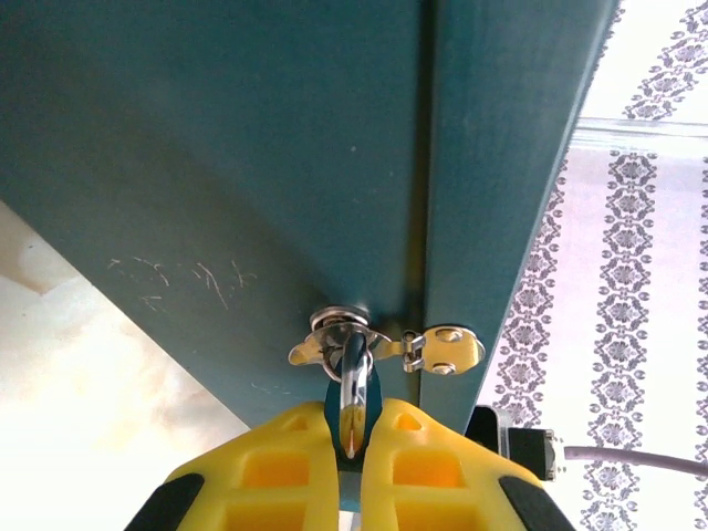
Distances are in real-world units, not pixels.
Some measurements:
What's the distance between the point at (469, 211) and the point at (654, 142)?
=> 32.5 inches
Which is the far one, the point at (680, 311) or the point at (539, 158)?
=> the point at (680, 311)
What's nearer the camera in this picture, the point at (654, 142) or the point at (516, 218)?
=> the point at (516, 218)
Is the point at (592, 144) or is the point at (517, 184) the farther one from the camera?
=> the point at (592, 144)
Kindly provide the distance between the point at (680, 311) and the point at (592, 144).
=> 11.8 inches
